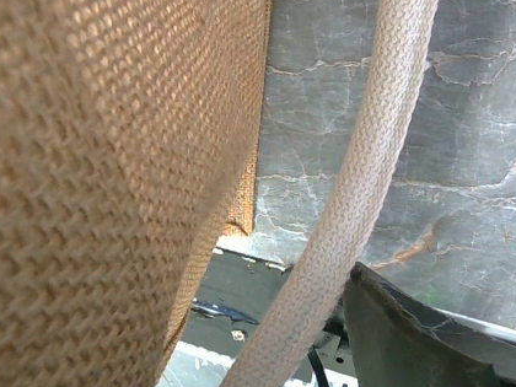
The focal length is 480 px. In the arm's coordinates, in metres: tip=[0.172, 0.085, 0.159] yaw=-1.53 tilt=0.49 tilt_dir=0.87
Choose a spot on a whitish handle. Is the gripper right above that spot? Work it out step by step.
Whitish handle: pixel (343, 247)
Going straight down, the gripper lands at: (338, 119)
Offset right in the picture ~ 0.032 m
Offset up in the picture ~ 0.029 m, after correcting for the viewing angle (in raw pixels, the point is below the landing spot)
Picture right, in the arm's axes = (cos(yaw), sin(yaw)) = (cos(-1.53), sin(-1.53)) = (0.041, -0.999)
Picture up, in the arm's axes = (-sin(yaw), cos(yaw)) = (0.999, 0.041)
Move = offset right * picture right + offset up * picture up = 0.032 * (0.041, -0.999) + 0.029 * (0.999, 0.041) = (0.030, -0.031) m
Goal = tip + move = (0.172, 0.085) + (0.030, -0.031) = (0.202, 0.054) m
Length of the move = sqrt(0.030**2 + (-0.031)**2) = 0.043 m
Lined up (within 0.02 m)? 0.043 >= 0.02, so no
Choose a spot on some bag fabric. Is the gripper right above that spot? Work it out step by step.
Bag fabric: pixel (60, 173)
Going straight down, the gripper lands at: (338, 119)
Offset right in the picture ~ 0.000 m
Offset up in the picture ~ 0.065 m, after correcting for the viewing angle (in raw pixels, the point is below the landing spot)
Picture right, in the arm's axes = (cos(yaw), sin(yaw)) = (cos(-1.53), sin(-1.53)) = (0.041, -0.999)
Picture up, in the arm's axes = (-sin(yaw), cos(yaw)) = (0.999, 0.041)
Move = offset right * picture right + offset up * picture up = 0.000 * (0.041, -0.999) + 0.065 * (0.999, 0.041) = (0.065, 0.003) m
Goal = tip + move = (0.172, 0.085) + (0.065, 0.003) = (0.237, 0.088) m
Length of the move = sqrt(0.065**2 + 0.003**2) = 0.065 m
Lined up (within 0.02 m)? 0.065 >= 0.02, so no
